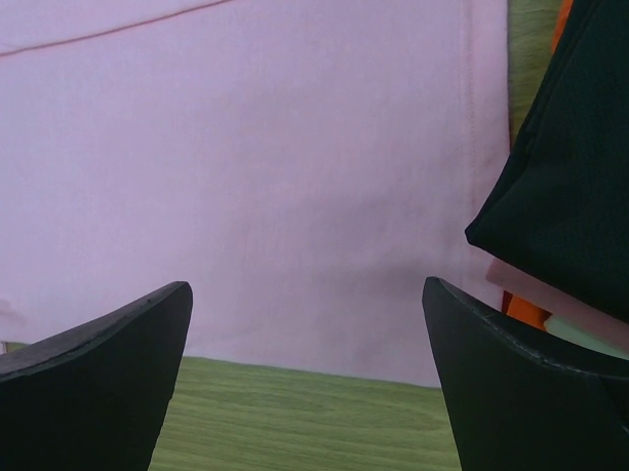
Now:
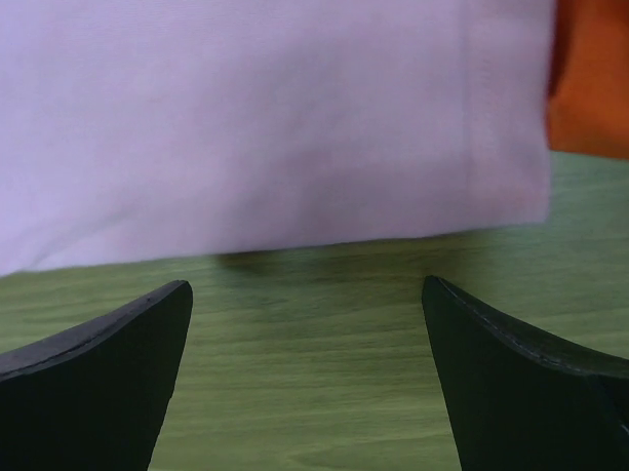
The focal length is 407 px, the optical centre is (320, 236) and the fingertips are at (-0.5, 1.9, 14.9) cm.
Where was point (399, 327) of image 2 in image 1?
[406, 446]
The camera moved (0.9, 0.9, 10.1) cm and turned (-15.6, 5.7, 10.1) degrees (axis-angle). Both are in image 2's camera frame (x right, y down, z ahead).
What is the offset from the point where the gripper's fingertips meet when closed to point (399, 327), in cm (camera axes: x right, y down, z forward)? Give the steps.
Same point in image 1: (406, 446)
Lens distortion: small
Corrected for the turn = (406, 446) rotated by (15.6, -5.7, -10.1) degrees = (381, 306)
Disparity in y = 306 - 327 = -21 px
Pixels from centre = 306 - 236 = 70 px
Depth = (focal length * move down - pixels from centre * move ahead) / disparity = (407 * 0.9 - 70 * 10.1) / (-21) = (366.3 - 707) / (-21) = -340.7 / (-21) = 16.2 cm
Right of the camera = (x - centre x) * depth / focal length = (399 - 320) * 16.2 / 407 = 3.1 cm
Down from the camera = (y - centre y) * depth / focal length = (327 - 236) * 16.2 / 407 = 3.6 cm
Offset = (right, down, depth) - fingertips = (3.1, 3.6, 16.2) - (-0.5, 1.9, 14.9) = (3.6, 1.7, 1.3) cm
Would closing now pinch that exact spot? no
